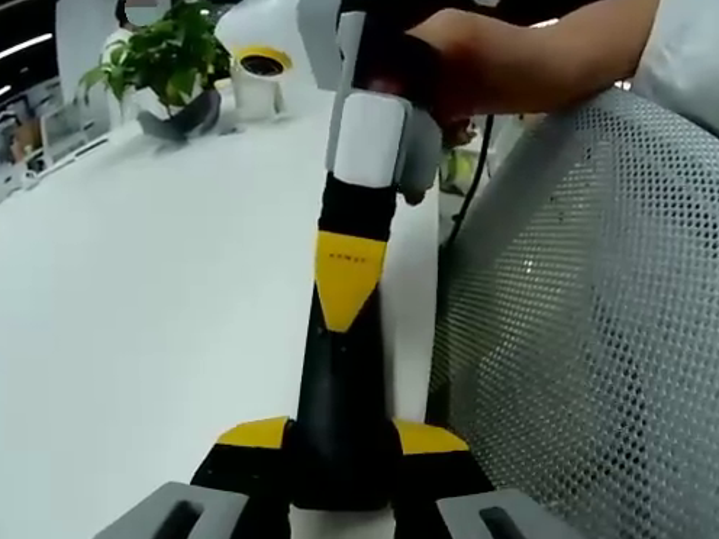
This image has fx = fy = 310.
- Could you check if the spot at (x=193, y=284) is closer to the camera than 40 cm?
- yes
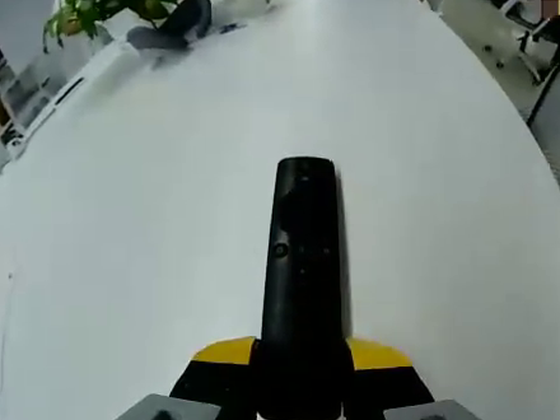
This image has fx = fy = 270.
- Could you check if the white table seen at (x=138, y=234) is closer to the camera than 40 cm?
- yes
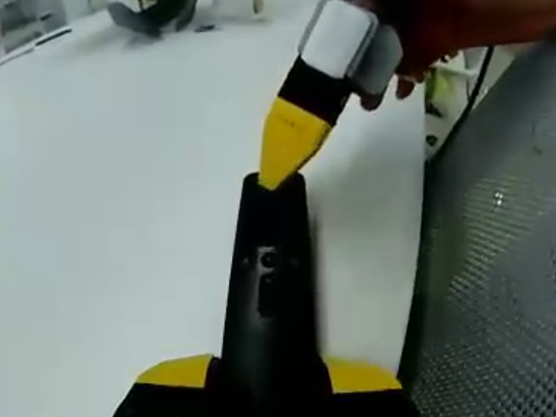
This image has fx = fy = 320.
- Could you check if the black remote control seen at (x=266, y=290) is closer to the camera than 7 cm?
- no
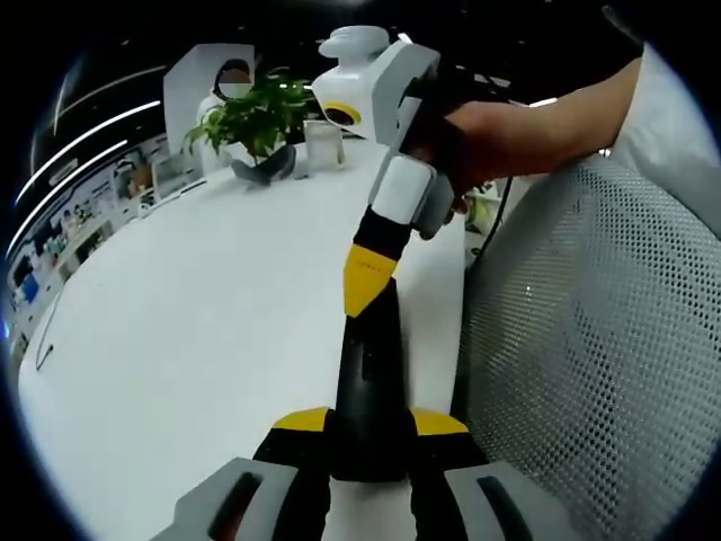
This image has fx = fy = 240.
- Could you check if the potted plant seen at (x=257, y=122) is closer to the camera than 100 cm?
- yes
